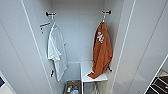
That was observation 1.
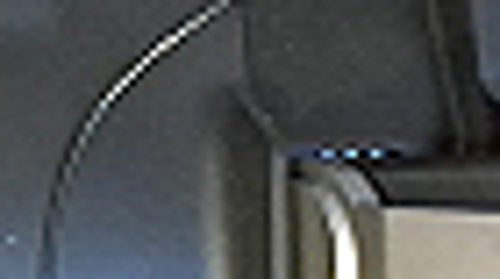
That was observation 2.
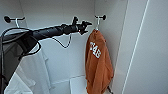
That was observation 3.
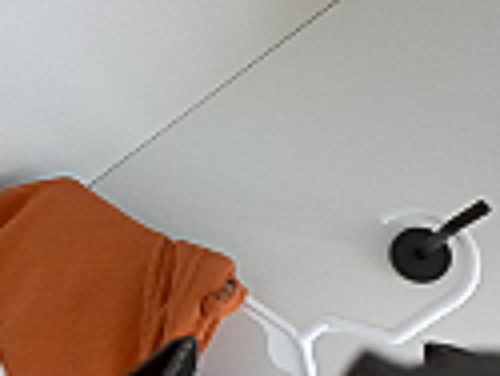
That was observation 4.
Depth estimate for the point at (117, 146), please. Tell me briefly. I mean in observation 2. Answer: 16.1 inches from the camera.
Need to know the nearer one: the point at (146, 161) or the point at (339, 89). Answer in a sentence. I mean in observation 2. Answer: I'd say the point at (146, 161).
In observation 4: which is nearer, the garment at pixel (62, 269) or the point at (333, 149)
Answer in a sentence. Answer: The garment at pixel (62, 269) is in front.
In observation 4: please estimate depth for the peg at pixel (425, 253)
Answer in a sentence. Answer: The depth is 10.6 inches.
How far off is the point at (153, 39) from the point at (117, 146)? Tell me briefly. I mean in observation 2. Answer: About 3.1 inches.
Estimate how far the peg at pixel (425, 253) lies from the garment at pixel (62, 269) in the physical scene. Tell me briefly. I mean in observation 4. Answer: About 10.6 inches, straight-line.
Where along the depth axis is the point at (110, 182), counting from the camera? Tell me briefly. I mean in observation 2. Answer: 15.9 inches.
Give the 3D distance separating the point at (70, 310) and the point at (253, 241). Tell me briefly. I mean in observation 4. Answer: Best guess: 6.0 inches.
